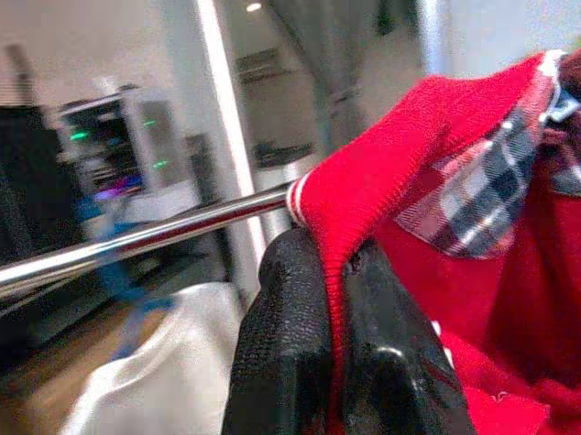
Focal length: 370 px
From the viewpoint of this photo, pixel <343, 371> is 5.9 centimeters away.
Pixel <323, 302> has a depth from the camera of 6.4 centimeters.
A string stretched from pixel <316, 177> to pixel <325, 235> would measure 1.6 centimeters.
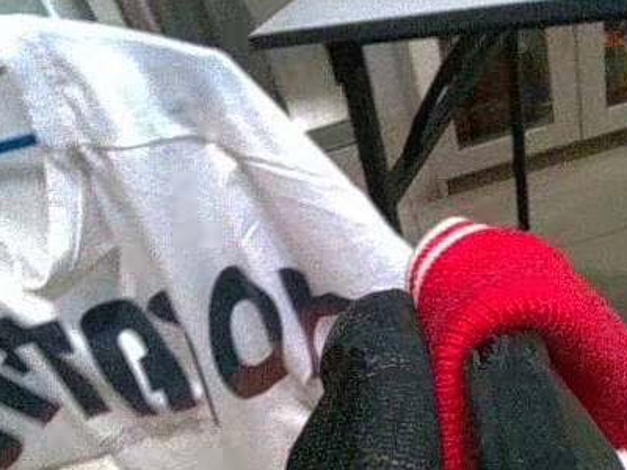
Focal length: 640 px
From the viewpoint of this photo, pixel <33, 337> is 51.9 centimeters away.
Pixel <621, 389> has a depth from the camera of 8.1 centimeters.
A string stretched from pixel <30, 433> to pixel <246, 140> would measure 36.2 centimeters.
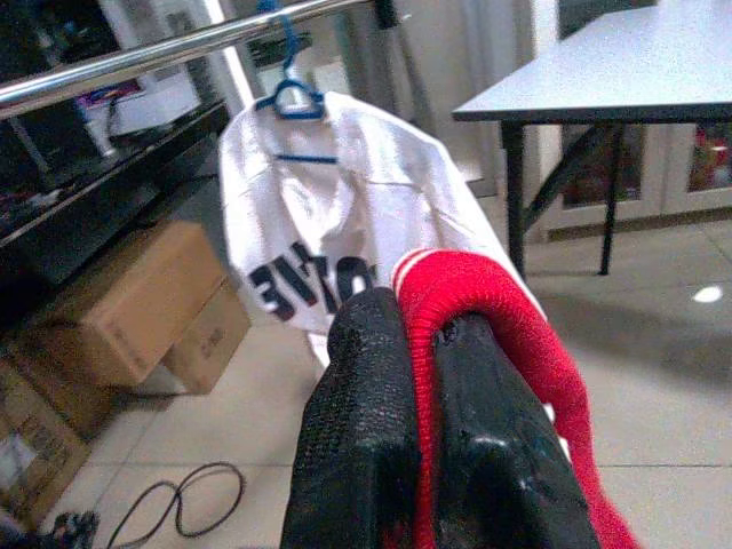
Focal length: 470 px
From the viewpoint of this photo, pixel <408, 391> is 6.5 centimeters away.
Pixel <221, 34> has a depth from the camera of 41.7 centimeters.
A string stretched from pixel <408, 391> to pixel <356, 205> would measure 44.1 centimeters.
